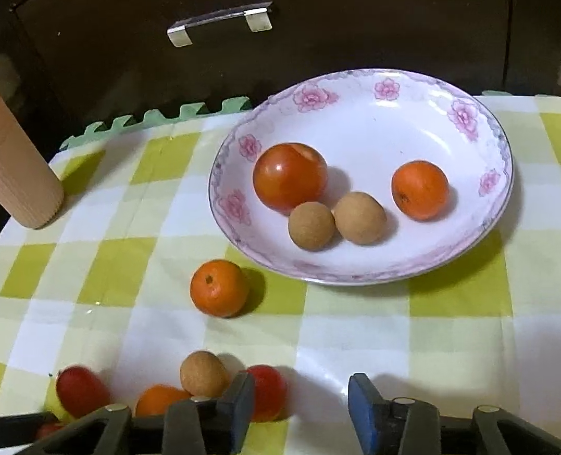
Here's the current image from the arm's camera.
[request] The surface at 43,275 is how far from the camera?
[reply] 28.3 centimetres
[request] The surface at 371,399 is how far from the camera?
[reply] 10.2 centimetres
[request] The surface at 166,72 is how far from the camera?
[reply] 35.3 centimetres
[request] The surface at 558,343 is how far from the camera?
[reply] 15.4 centimetres
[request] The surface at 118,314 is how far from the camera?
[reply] 23.8 centimetres
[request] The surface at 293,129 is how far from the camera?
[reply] 28.4 centimetres
